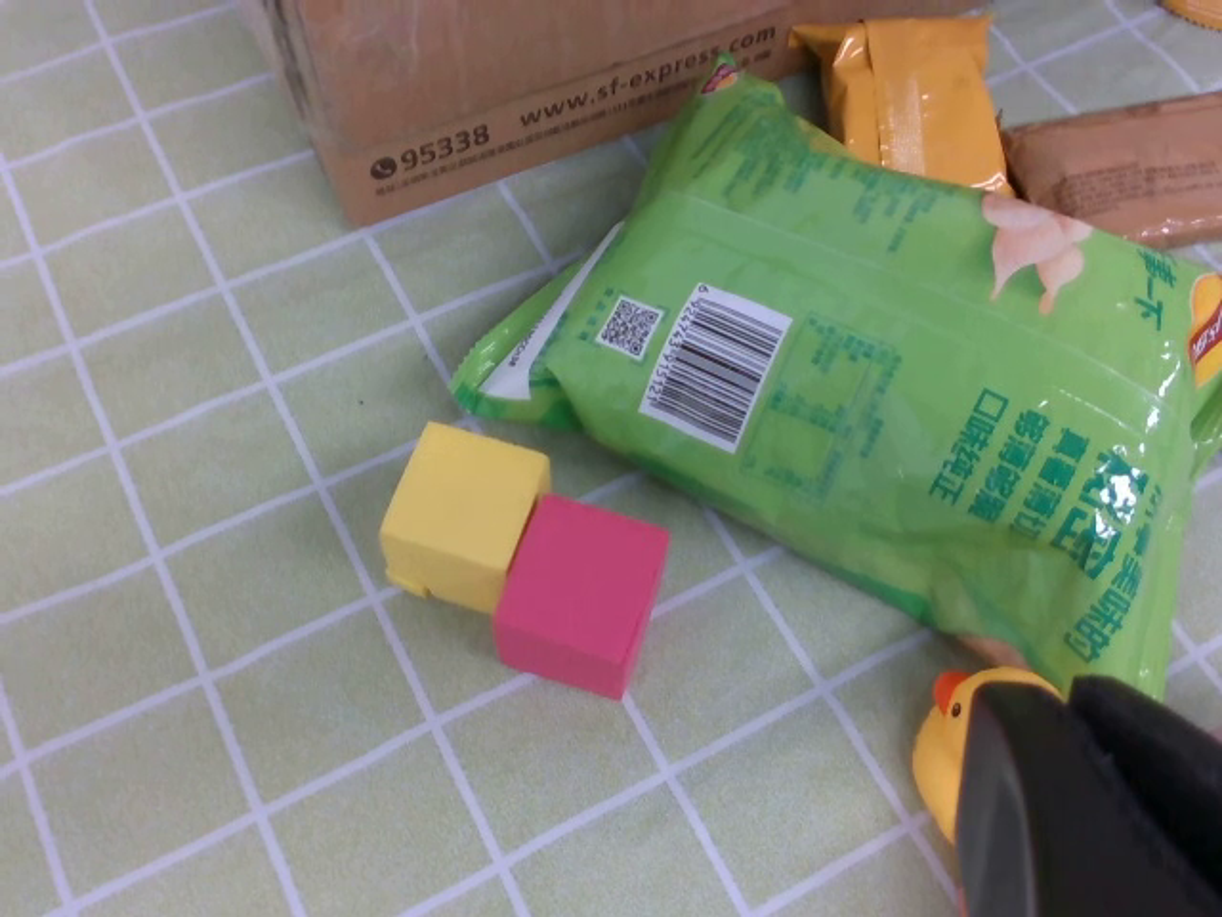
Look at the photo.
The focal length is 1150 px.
The yellow cube at (464, 497) stays where it is. Does the green bag at (944, 386) need to be moved left or right to reach it? -> left
Seen from the wrist camera, is moving the pink cube at (583, 581) toward the green bag at (944, 386) a move to the right or to the left? -> right
Moving the green bag at (944, 386) toward the pink cube at (583, 581): up or down, as seen in the picture? -> down
if the fingers only open to 5.8 cm, is the yellow cube at (464, 497) too wide for them? Answer yes or no. -> no
Is the width of the pink cube at (583, 581) too great for fingers that open to 2 cm? Answer yes or no. -> yes
